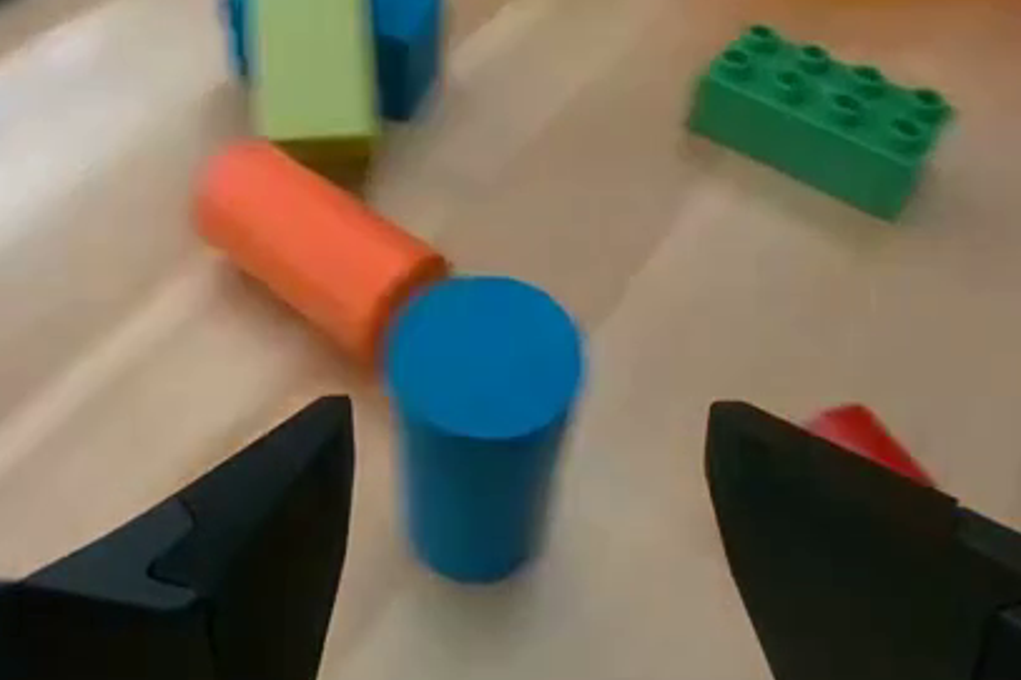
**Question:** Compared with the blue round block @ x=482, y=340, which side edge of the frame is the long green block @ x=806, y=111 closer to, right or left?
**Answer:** Right.

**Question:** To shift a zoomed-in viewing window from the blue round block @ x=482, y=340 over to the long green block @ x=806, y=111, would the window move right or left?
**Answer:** Right.

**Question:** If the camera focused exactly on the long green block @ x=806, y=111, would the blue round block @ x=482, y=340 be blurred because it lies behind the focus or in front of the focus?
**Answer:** In front of the focus.

